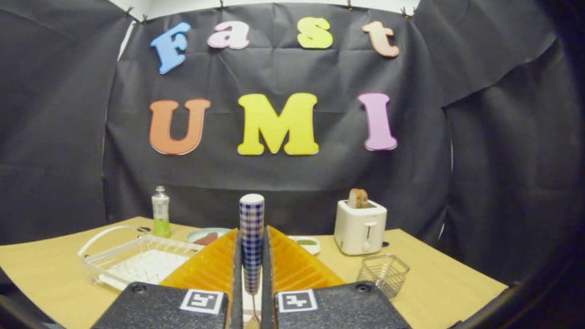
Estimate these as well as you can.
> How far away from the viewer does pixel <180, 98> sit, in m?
0.951 metres from the camera.
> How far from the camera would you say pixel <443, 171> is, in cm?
About 99.1 centimetres from the camera.
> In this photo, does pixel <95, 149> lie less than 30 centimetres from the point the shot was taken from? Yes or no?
no
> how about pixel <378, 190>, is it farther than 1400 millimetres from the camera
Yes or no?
no
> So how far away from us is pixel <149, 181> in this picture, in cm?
91.4 centimetres from the camera.
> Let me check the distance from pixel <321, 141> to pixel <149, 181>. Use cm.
I'd say 84.7 centimetres.
